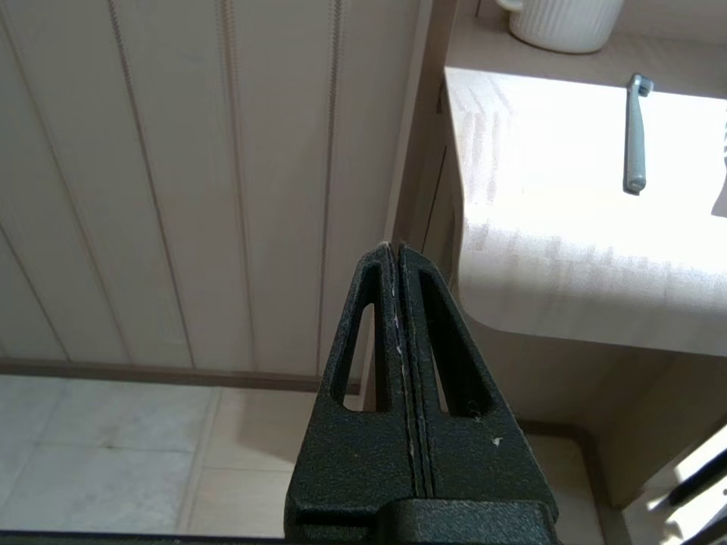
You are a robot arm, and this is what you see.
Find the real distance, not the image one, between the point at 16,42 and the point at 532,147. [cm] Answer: 53.8
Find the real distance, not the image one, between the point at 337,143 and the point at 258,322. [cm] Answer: 39.8
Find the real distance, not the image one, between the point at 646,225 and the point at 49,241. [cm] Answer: 77.9
